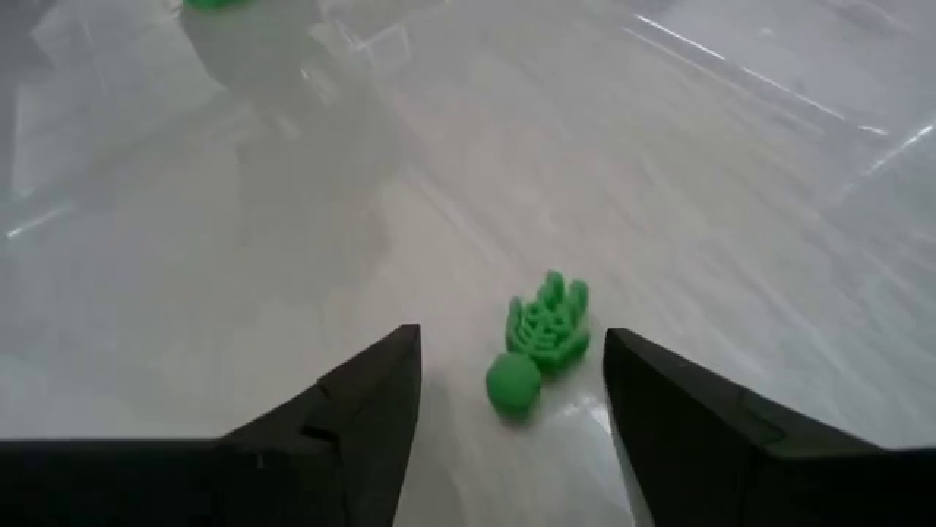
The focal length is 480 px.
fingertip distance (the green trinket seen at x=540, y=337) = 0.4 inches.
